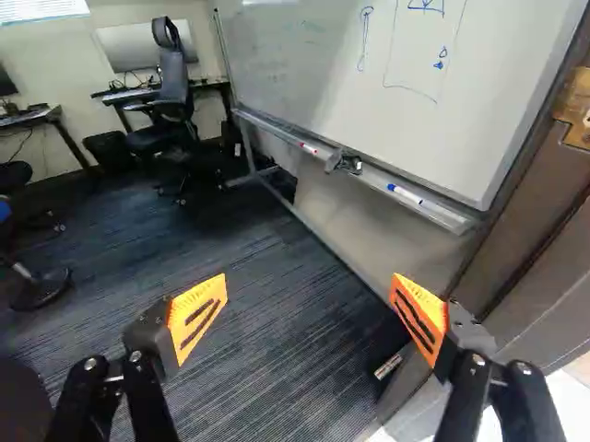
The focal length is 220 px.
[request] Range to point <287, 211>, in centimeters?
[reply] 176.4
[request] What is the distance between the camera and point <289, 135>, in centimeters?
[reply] 114.2
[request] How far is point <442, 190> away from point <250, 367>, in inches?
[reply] 38.6
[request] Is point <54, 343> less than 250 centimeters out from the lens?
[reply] yes
